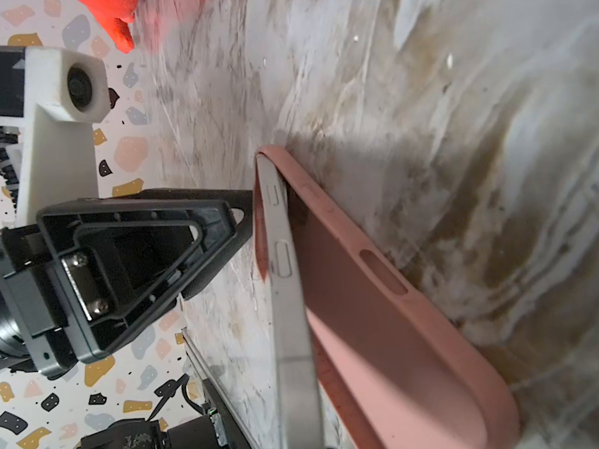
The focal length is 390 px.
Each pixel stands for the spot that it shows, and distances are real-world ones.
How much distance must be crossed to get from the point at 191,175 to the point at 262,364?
0.197 metres

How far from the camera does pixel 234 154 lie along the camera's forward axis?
0.262 metres

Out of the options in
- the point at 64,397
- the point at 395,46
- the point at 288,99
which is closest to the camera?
the point at 395,46

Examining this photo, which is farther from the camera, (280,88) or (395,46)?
(280,88)

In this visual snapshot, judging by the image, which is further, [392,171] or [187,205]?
[187,205]

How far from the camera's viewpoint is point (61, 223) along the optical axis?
0.557 feet

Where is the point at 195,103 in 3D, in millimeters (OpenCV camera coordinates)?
(-86, -93, 333)

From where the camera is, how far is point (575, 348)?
78 millimetres

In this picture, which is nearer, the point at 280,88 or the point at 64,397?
the point at 280,88

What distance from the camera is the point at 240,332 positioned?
0.331m

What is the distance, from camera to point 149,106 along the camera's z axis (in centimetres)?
57.8

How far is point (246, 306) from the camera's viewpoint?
0.297 m

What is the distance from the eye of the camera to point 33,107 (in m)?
0.188

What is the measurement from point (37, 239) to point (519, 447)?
197 mm

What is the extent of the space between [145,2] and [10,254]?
0.388 m

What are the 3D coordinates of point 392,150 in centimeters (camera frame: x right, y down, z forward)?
(2.8, -2.1, 11.9)

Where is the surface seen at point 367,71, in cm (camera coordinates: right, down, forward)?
(2.1, -4.4, 12.4)

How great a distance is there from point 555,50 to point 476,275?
0.049m

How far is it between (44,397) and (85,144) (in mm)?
621

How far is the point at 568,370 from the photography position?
0.262ft

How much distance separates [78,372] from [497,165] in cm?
76.4

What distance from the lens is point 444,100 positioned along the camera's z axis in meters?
0.099

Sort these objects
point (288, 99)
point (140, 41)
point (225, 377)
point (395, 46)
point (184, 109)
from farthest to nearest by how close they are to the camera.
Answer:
point (140, 41), point (225, 377), point (184, 109), point (288, 99), point (395, 46)
